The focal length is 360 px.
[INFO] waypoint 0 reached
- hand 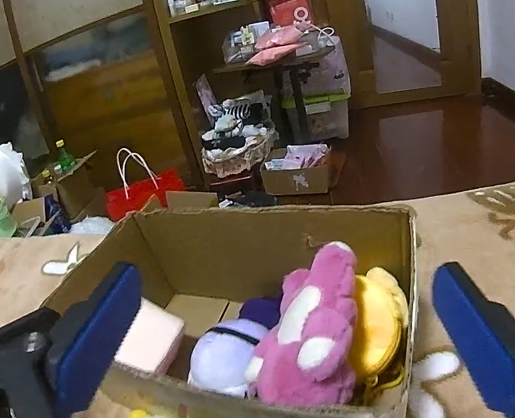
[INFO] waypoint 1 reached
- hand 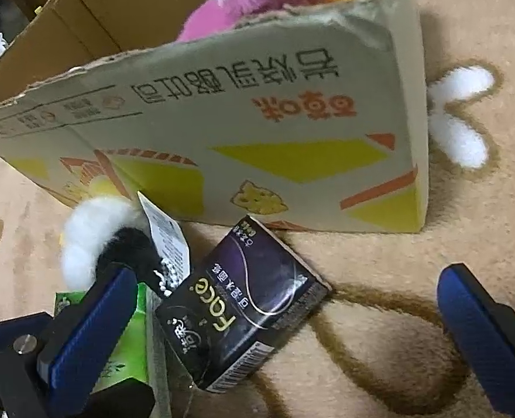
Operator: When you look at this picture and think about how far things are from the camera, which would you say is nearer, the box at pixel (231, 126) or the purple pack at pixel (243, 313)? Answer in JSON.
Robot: {"value": "box"}
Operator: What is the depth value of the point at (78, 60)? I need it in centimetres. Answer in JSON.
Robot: {"value_cm": 23.8}
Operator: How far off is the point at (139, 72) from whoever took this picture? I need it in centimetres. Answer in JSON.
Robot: {"value_cm": 8.4}
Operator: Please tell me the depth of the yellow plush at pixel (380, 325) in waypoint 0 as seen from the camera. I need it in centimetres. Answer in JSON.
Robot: {"value_cm": 21.9}
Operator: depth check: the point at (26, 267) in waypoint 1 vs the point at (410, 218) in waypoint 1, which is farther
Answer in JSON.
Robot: {"value": "point at (26, 267) in waypoint 1"}
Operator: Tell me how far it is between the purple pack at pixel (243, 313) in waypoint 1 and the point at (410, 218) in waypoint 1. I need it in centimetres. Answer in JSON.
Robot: {"value_cm": 7.2}
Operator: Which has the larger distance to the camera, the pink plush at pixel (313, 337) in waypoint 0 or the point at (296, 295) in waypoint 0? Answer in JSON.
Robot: {"value": "point at (296, 295) in waypoint 0"}
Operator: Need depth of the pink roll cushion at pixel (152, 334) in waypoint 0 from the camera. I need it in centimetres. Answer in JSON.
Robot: {"value_cm": 26.4}
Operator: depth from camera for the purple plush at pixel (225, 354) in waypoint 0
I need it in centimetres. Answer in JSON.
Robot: {"value_cm": 23.7}
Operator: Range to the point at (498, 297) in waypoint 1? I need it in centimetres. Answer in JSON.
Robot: {"value_cm": 11.2}
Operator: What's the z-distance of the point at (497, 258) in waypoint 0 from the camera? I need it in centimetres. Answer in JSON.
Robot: {"value_cm": 28.5}
